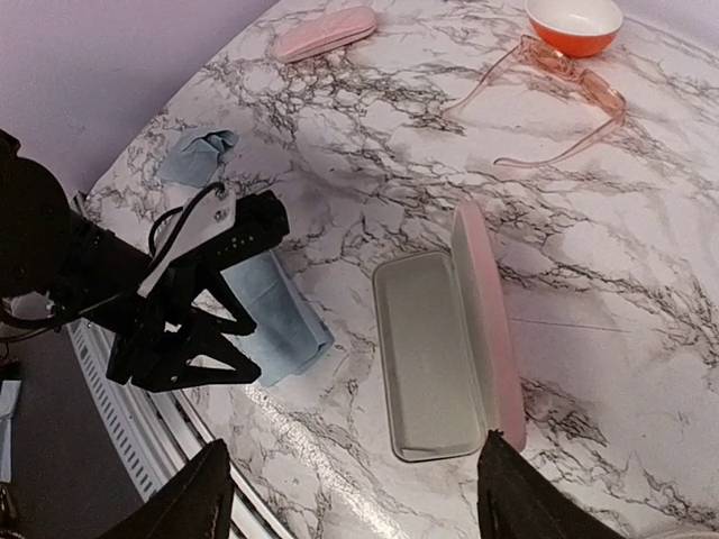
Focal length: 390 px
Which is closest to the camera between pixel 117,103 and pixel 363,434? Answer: Pixel 363,434.
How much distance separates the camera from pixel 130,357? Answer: Around 20.0 cm.
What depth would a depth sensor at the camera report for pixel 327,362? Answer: Around 32.0 cm.
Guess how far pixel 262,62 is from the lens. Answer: Around 56.5 cm.
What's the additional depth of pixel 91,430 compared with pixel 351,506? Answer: Around 12.2 cm.
